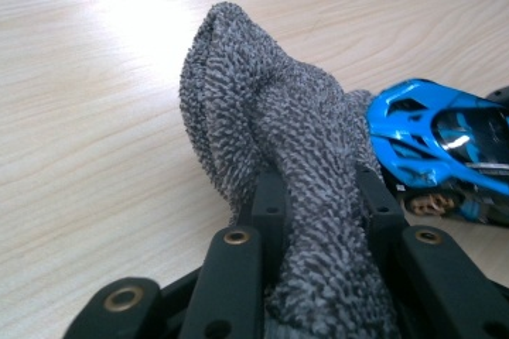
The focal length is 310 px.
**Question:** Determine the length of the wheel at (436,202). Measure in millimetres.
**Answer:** 21 millimetres

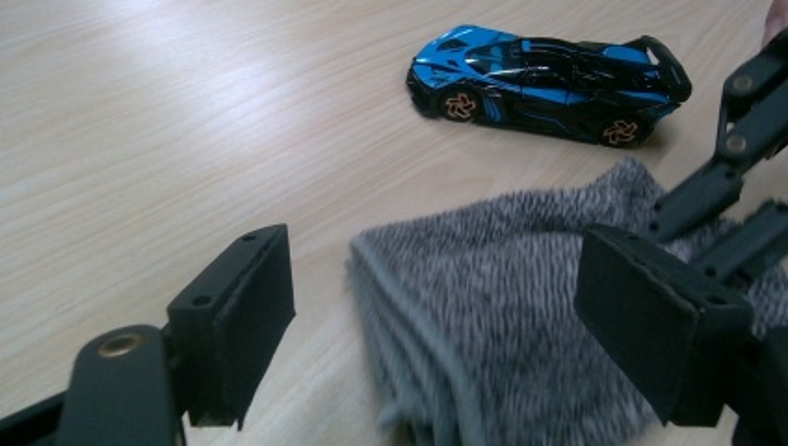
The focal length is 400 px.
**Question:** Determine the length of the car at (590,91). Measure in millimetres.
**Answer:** 148 millimetres

